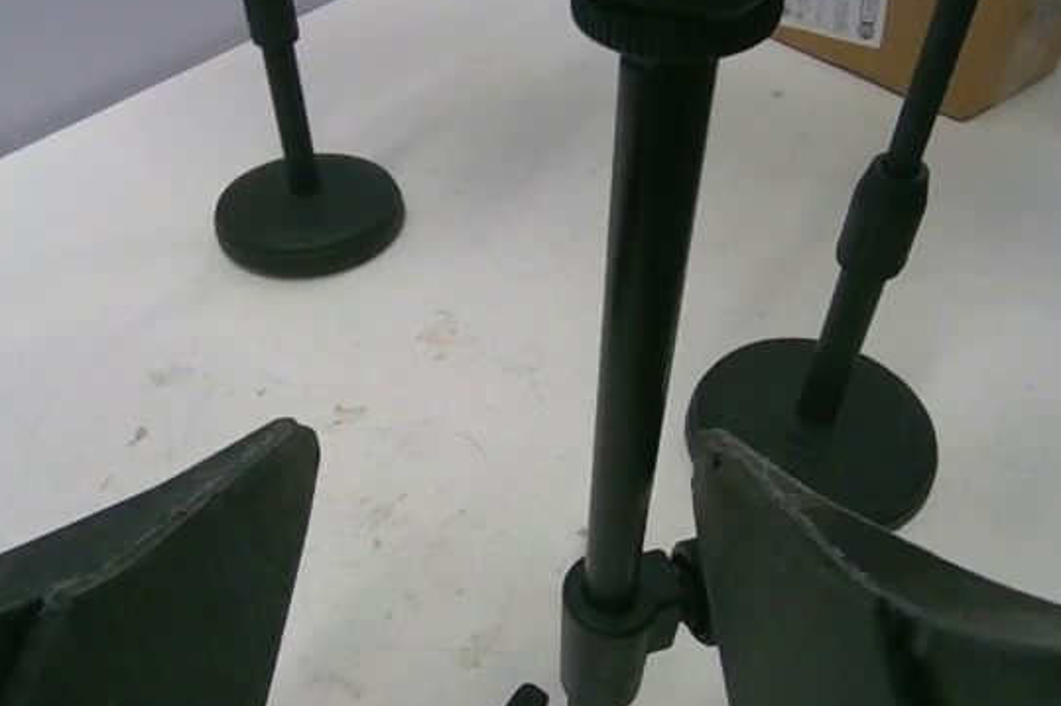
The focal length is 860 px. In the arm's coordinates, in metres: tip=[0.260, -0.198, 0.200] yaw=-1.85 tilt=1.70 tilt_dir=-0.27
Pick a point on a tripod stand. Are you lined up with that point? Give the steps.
Tripod stand: pixel (802, 396)
Where the gripper would land if it went straight down: below the picture
Error right in the picture ≈ 0.123 m
Error up in the picture ≈ 0.164 m
Picture right, in the arm's axes = (cos(yaw), sin(yaw)) = (cos(-1.85), sin(-1.85)) = (-0.276, -0.961)
Picture up, in the arm's axes = (-sin(yaw), cos(yaw)) = (0.961, -0.276)
Move = error right × picture right + error up × picture up = 0.123 × (-0.276, -0.961) + 0.164 × (0.961, -0.276) = (0.124, -0.163) m
New position = tip + move = (0.260, -0.198) + (0.124, -0.163) = (0.384, -0.361) m
Length of the move = √(0.124² + (-0.163)²) = 0.205 m
Lined up (within 0.02 m)? 0.205 ≥ 0.02, so no
